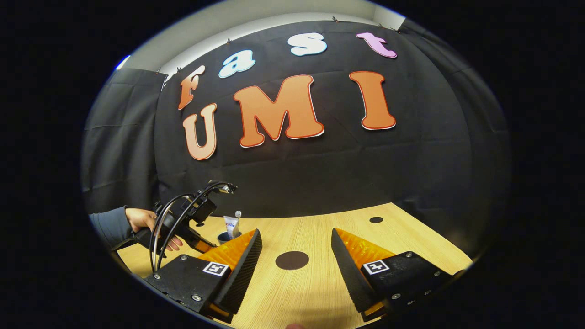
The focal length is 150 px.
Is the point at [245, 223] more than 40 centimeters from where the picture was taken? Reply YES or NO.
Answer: YES
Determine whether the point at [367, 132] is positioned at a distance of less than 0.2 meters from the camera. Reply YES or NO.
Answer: NO
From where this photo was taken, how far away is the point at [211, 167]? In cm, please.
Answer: 70.2
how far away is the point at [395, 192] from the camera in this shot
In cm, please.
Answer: 53.3
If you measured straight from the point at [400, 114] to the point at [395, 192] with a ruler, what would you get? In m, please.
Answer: 0.383
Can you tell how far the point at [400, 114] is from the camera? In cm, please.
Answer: 44.6
